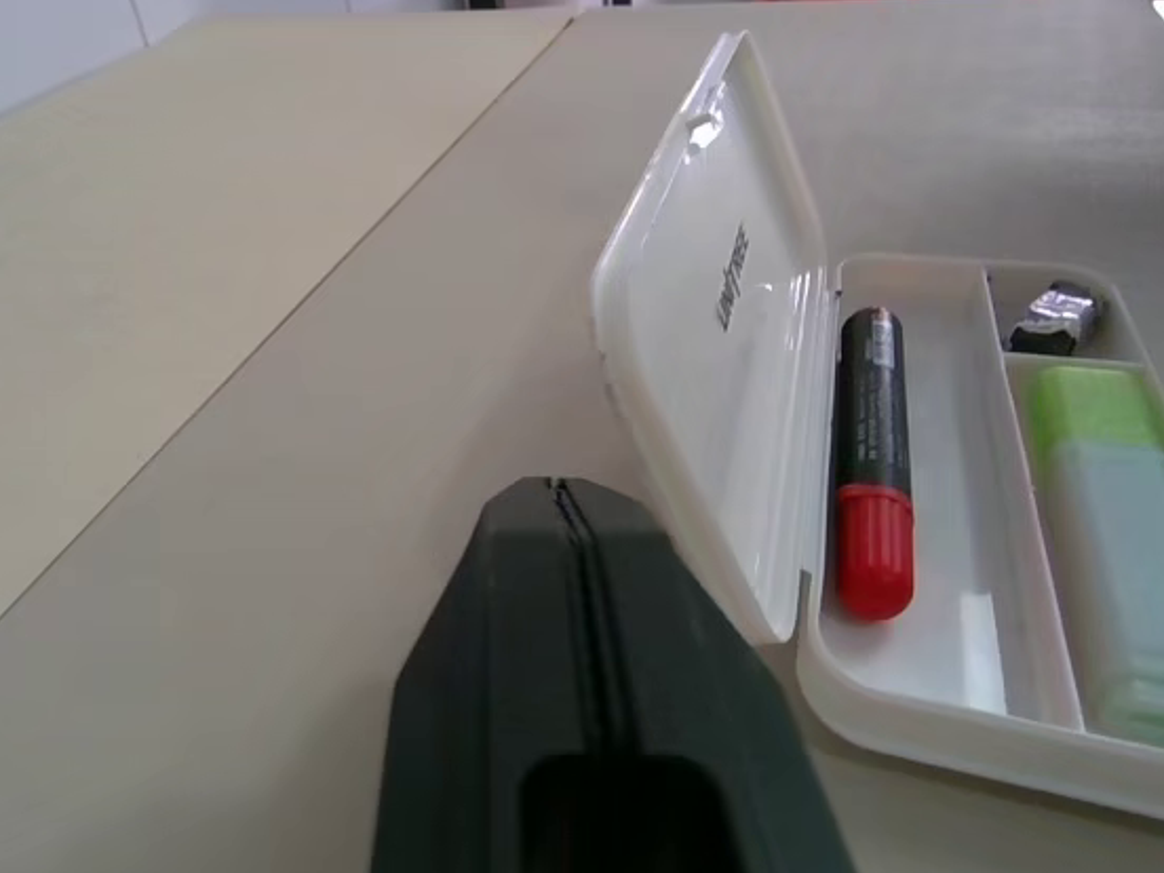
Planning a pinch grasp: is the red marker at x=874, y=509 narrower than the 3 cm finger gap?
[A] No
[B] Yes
[B]
